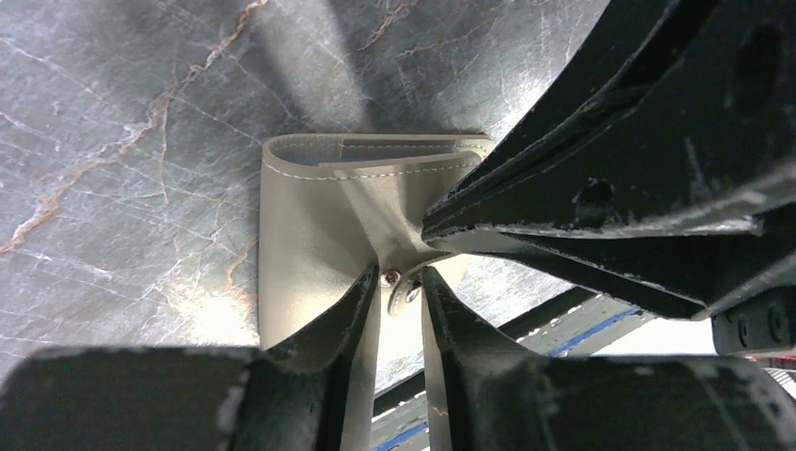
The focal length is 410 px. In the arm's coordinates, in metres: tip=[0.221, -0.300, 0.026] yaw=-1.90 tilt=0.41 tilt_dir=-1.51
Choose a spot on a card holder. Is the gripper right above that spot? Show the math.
Card holder: at (314, 225)
Going straight down, the gripper lands at: (398, 276)
Error right in the picture ≈ -0.026 m
Error up in the picture ≈ 0.031 m
Picture right, in the arm's axes = (cos(yaw), sin(yaw)) = (cos(-1.90), sin(-1.90)) = (-0.323, -0.946)
Picture up, in the arm's axes = (-sin(yaw), cos(yaw)) = (0.946, -0.323)
Move = error right · picture right + error up · picture up = -0.026 · (-0.323, -0.946) + 0.031 · (0.946, -0.323) = (0.038, 0.015) m
Target = tip + move = (0.221, -0.300) + (0.038, 0.015) = (0.259, -0.285) m
Distance to move = √(0.038² + 0.015²) = 0.041 m
Lined up (within 0.02 m)? 0.041 ≥ 0.02, so no
